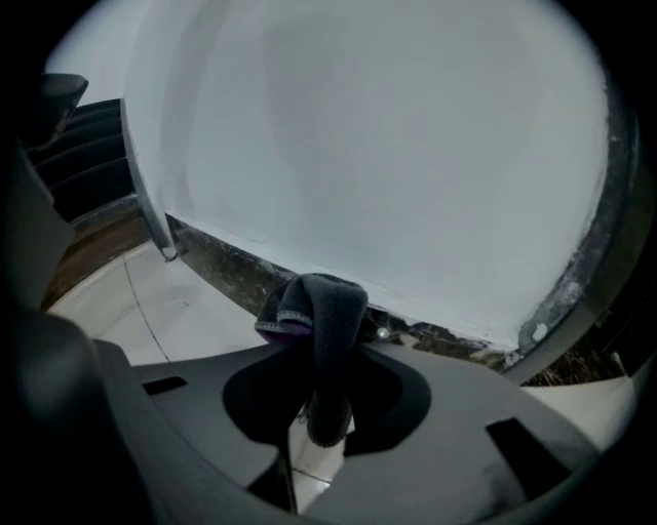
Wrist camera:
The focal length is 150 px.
Pixel <384, 250> lies at roughly 11 centimeters from the camera.
Straight-line distance, pixel <458, 214> to pixel <461, 169>: 3 centimeters.
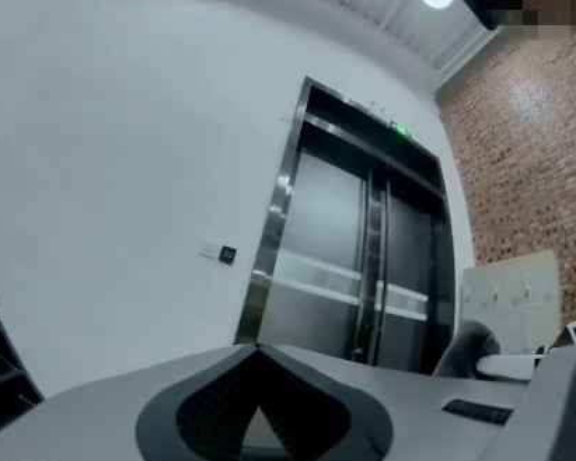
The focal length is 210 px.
Pixel <369, 351> lies at roughly 142 centimeters from the camera.
Straight-line distance, pixel <303, 296> to pixel <302, 184>: 86 centimeters.
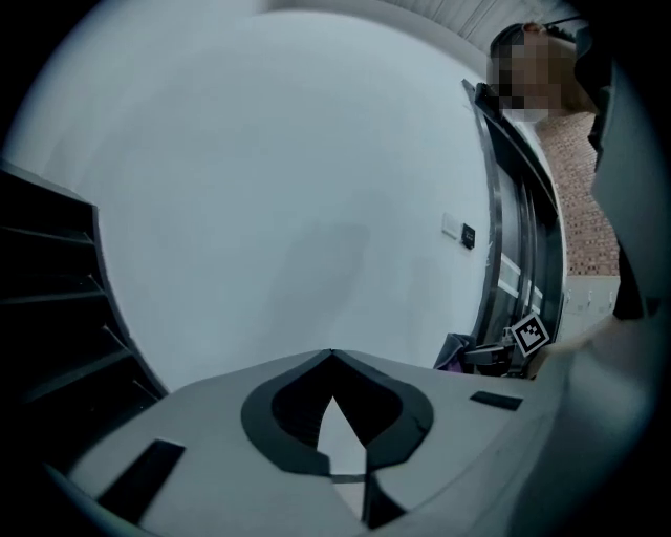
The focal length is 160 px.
Pixel <365, 125> lies at roughly 50 centimeters from the camera.
Straight-line distance, pixel <233, 235> to pixel <481, 303>: 94 centimeters.
